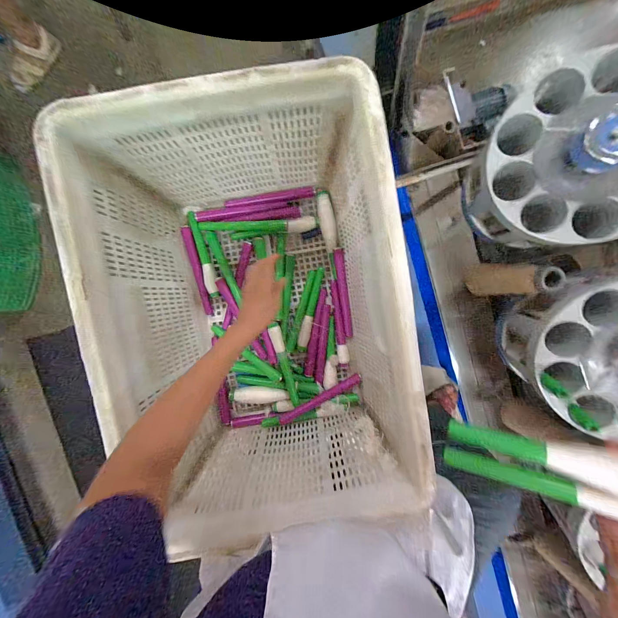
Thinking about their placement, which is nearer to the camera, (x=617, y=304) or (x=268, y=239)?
(x=617, y=304)

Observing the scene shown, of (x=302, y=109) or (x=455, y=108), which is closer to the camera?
(x=302, y=109)

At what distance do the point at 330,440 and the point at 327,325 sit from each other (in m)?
0.239

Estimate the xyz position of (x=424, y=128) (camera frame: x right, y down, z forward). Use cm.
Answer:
(36.4, -56.8, 81.7)

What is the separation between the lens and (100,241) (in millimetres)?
356

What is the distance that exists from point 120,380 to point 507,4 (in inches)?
73.22

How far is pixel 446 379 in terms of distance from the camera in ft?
3.036

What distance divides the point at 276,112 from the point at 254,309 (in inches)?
11.16

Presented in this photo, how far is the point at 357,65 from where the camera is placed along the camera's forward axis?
12.02 inches

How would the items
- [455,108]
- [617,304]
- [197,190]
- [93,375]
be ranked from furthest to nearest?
1. [455,108]
2. [197,190]
3. [617,304]
4. [93,375]

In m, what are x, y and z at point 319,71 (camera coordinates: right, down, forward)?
(0.012, -0.287, 0.314)

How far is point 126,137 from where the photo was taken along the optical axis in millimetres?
349

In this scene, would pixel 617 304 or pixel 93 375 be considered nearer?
pixel 93 375

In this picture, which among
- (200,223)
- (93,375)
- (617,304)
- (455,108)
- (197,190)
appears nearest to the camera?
(93,375)

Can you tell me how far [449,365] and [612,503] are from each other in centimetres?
85.7

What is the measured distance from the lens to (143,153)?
384 mm

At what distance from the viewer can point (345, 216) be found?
551mm

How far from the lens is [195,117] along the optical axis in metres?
0.345

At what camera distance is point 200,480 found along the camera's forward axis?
0.445m

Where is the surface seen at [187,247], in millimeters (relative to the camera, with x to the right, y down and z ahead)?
(-271, -138, 581)

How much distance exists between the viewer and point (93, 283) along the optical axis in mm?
340

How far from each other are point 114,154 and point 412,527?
0.729 metres

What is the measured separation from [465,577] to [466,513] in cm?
8.1
